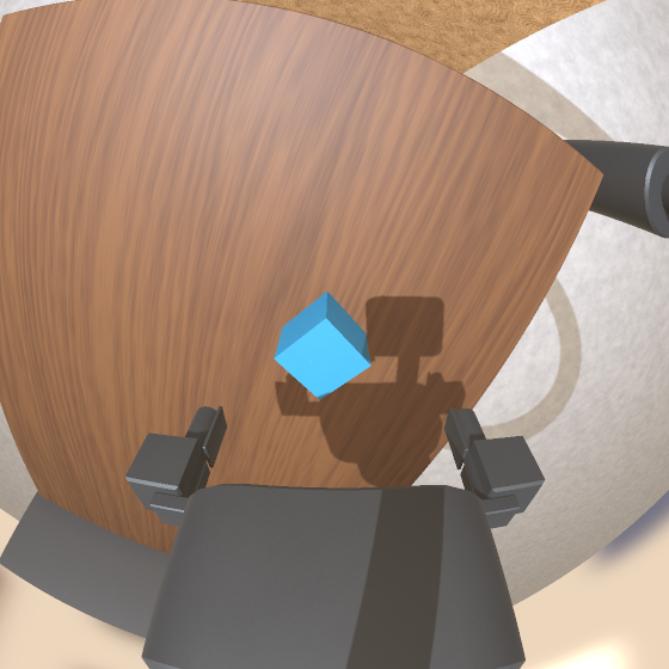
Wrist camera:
which of the block at column 323, row 347 and the spot at column 247, row 466 does the camera see from farther away
The spot at column 247, row 466.
Depth to the spot at column 55, row 189, please. Measure in cm.
About 20.3 centimeters.
The spot at column 442, row 158 is how far from the camera in cm?
About 20.6 centimeters.
